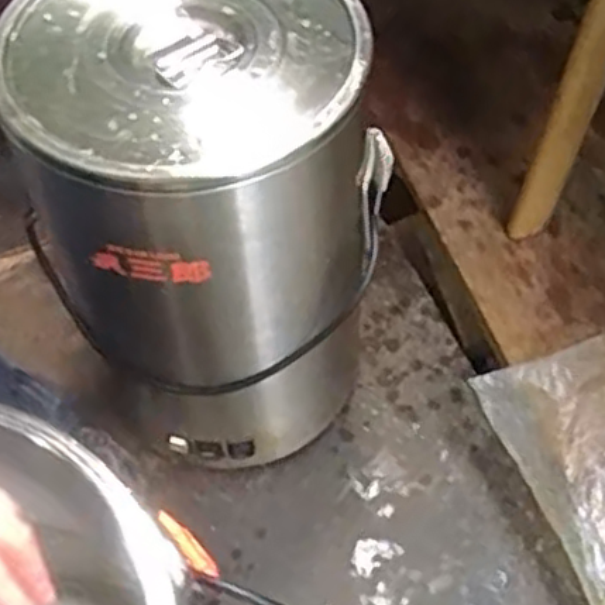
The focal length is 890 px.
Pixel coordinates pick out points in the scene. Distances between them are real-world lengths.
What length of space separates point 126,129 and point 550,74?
2.978 ft

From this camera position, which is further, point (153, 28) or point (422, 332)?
point (422, 332)

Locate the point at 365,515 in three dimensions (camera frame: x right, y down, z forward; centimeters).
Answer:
(7.9, 26.2, 110.1)

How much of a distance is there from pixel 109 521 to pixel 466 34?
3.978 ft

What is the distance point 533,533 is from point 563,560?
4.6cm

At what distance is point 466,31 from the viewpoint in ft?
5.015

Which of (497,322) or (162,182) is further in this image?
(497,322)

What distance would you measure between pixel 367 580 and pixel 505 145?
2.071 feet

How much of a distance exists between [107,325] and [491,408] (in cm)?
45.6

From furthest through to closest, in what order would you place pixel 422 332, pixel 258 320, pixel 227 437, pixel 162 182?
pixel 422 332 → pixel 227 437 → pixel 258 320 → pixel 162 182

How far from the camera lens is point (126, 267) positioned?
78.3 cm

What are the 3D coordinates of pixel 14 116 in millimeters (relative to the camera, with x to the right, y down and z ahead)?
(-230, -149, 730)

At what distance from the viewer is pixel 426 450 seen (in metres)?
1.146

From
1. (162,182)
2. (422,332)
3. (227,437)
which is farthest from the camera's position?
(422,332)

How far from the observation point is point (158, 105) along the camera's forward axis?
29.07 inches

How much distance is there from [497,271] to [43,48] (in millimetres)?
635

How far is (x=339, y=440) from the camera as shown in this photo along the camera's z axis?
1153 mm

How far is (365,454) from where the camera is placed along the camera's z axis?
1.142m

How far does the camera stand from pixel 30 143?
2.358 ft

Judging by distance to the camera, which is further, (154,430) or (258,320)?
(154,430)

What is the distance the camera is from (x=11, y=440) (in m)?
0.570

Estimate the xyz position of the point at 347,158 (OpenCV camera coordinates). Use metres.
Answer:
(0.043, -0.135, 0.839)

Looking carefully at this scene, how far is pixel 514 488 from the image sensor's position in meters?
1.108
